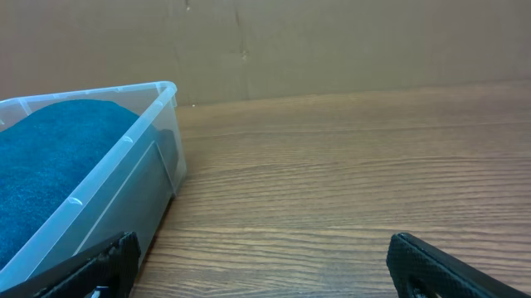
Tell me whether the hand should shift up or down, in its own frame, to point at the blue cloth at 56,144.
down

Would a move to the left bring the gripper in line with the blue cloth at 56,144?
yep

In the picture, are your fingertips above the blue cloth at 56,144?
nope

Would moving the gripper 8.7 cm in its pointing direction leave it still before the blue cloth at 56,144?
yep

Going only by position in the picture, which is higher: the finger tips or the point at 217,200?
the point at 217,200

